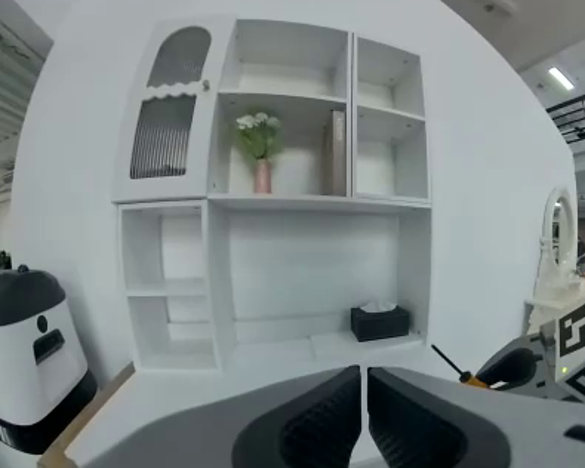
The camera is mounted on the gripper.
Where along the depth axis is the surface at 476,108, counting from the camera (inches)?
35.0 in
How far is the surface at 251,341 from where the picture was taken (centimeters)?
82.3 cm
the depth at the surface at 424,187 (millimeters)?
662 mm
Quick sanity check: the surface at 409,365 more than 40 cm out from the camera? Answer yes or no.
Yes
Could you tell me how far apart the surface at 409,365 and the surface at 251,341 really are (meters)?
0.584 m
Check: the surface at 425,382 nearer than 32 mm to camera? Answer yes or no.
No
